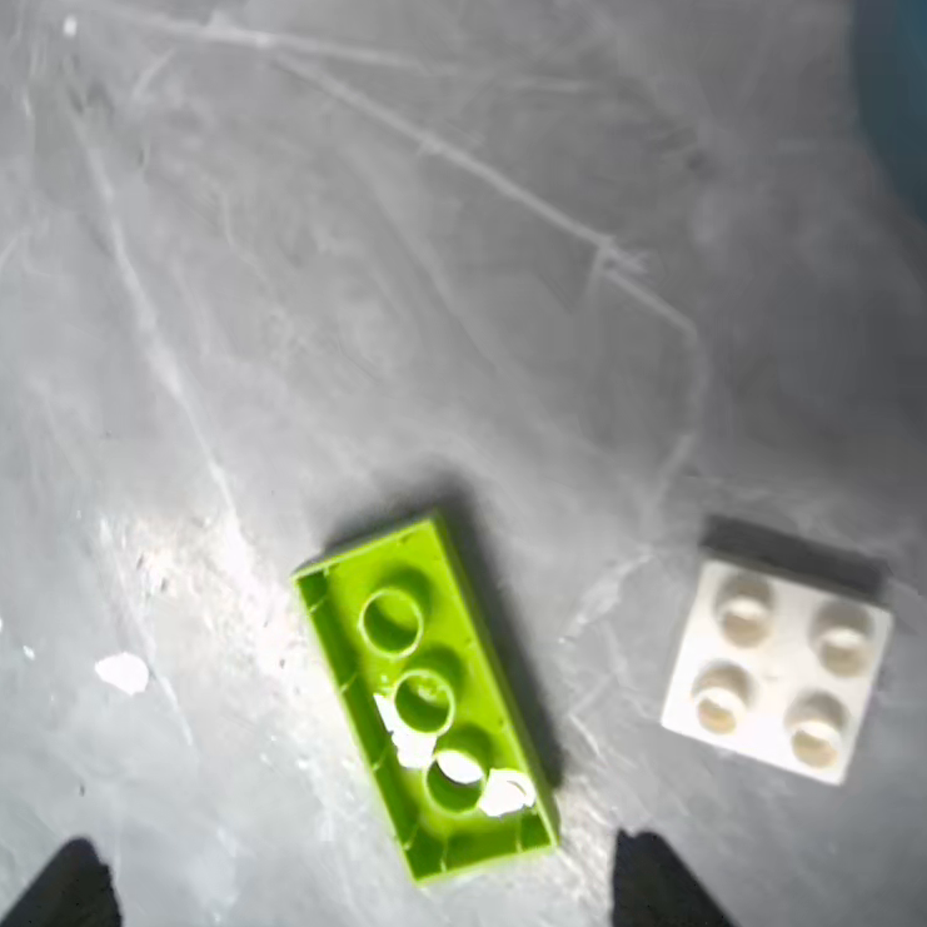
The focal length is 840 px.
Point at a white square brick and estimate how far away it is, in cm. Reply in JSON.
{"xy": [776, 671], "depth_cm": 15.0}
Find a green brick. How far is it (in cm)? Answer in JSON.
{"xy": [423, 696], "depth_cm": 17.1}
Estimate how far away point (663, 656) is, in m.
0.165
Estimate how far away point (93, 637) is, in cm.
19.8
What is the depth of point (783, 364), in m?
0.154
